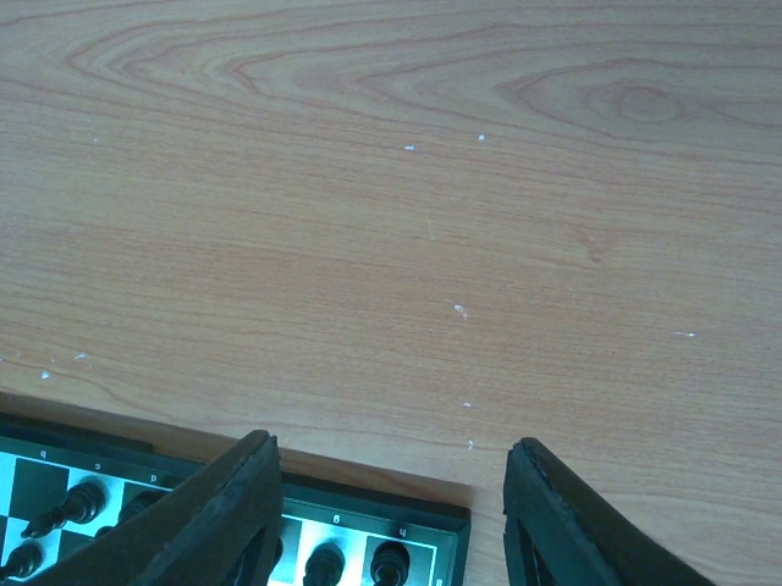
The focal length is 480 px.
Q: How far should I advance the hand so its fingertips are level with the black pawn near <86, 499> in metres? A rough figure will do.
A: 0.09 meters.
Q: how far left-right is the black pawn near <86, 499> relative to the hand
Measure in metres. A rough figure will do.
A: 0.15 meters to the left to line up with the black pawn near <86, 499>.
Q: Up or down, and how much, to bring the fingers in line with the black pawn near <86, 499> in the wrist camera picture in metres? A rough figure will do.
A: Nudge it 0.12 meters down.
